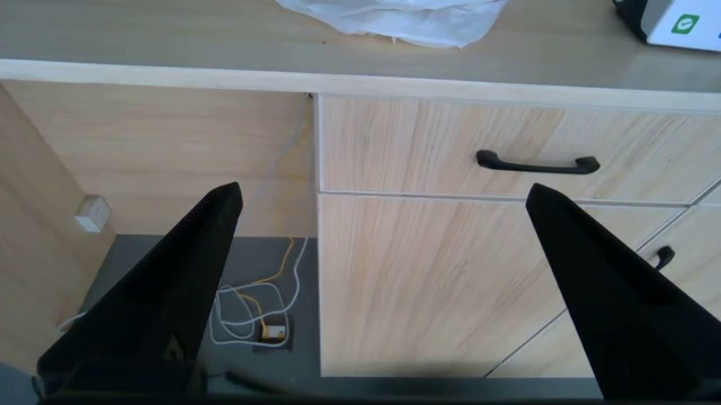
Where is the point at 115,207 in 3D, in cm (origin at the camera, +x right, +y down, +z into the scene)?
(-73.5, 0.1, 112.2)

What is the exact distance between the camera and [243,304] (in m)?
1.109

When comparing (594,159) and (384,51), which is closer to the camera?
(384,51)

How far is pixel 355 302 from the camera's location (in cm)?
61.8

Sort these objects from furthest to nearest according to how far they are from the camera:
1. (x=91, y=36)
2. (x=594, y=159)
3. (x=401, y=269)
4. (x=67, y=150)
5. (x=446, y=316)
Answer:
(x=67, y=150) > (x=446, y=316) > (x=401, y=269) > (x=594, y=159) > (x=91, y=36)

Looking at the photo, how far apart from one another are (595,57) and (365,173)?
9.50 inches

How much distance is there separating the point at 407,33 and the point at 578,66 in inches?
6.22

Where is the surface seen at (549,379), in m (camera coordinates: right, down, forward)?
(0.514, 0.470, 1.016)

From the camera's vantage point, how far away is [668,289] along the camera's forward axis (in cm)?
8.2

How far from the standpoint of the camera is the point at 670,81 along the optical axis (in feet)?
1.084

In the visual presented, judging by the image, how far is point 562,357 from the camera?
2.856 ft

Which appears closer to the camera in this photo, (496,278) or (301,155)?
(496,278)

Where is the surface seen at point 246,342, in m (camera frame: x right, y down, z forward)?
(-0.321, 0.381, 1.052)

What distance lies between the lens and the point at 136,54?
0.296m

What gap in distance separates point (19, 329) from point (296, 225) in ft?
2.356

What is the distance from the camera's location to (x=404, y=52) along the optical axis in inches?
12.78

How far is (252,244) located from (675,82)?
1117 mm

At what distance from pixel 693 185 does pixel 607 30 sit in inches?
7.53

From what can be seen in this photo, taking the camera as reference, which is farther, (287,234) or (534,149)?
(287,234)

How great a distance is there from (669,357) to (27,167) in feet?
3.845

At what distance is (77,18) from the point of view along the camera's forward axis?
0.328 m

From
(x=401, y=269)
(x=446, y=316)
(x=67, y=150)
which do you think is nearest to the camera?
(x=401, y=269)

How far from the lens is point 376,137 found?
346mm
